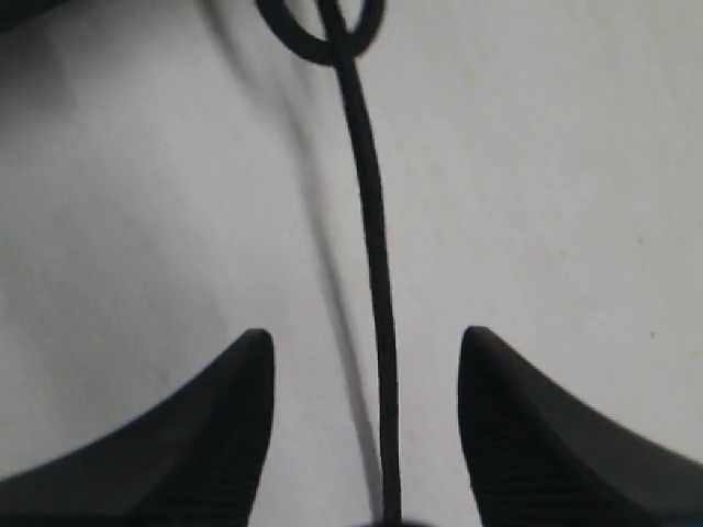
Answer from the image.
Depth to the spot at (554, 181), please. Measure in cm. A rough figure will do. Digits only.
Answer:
25
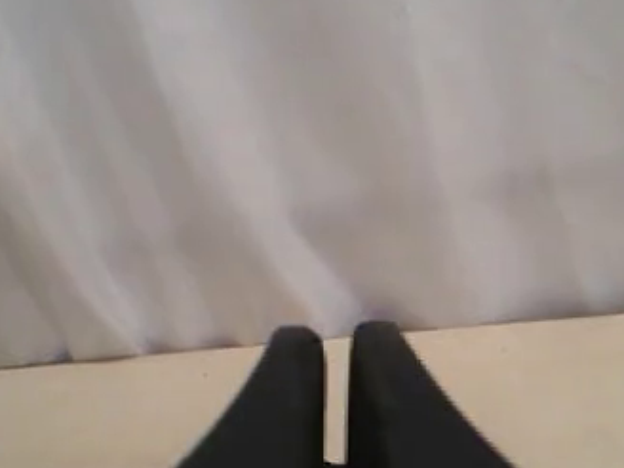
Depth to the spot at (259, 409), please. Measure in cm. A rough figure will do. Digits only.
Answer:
9
